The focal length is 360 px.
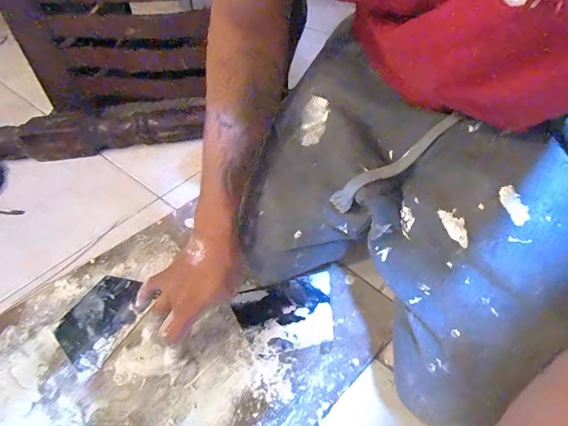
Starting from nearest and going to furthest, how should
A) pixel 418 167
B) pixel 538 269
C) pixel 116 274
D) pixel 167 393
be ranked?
1. pixel 538 269
2. pixel 418 167
3. pixel 167 393
4. pixel 116 274

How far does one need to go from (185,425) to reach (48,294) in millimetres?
284

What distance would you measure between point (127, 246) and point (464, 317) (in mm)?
479

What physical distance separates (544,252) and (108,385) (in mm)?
456

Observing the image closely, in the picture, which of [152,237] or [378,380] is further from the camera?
[152,237]

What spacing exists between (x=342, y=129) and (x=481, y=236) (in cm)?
17.6

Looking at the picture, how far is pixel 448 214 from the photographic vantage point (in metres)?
0.319

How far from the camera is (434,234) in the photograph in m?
0.328

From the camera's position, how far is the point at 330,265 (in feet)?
1.652

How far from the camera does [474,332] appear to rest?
0.938 feet

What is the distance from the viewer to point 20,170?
721 mm

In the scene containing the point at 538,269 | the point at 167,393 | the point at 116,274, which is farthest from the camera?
the point at 116,274

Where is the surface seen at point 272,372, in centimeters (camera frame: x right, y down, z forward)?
(-1.3, 18.3, 40.7)

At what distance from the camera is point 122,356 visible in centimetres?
43.1

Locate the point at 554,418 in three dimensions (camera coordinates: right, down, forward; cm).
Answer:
(19.9, 15.1, 26.2)

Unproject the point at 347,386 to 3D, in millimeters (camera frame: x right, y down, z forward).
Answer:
(71, 193, 396)

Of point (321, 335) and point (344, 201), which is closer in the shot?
point (344, 201)

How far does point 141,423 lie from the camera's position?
379 millimetres

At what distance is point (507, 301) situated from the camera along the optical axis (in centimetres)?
27.9

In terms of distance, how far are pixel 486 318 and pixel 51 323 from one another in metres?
0.506

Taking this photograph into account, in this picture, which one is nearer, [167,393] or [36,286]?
[167,393]

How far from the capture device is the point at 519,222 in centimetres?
28.5

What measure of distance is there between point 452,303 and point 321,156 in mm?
199
